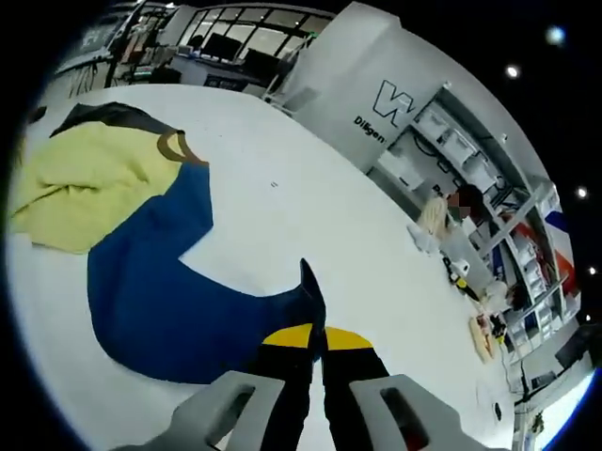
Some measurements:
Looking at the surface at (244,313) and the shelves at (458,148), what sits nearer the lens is the surface at (244,313).
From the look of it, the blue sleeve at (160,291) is 12.9 cm from the camera.
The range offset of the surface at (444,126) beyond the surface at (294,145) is 76.8 cm.
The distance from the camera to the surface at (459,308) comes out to 49.3 cm.
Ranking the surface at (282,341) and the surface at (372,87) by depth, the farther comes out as the surface at (372,87).
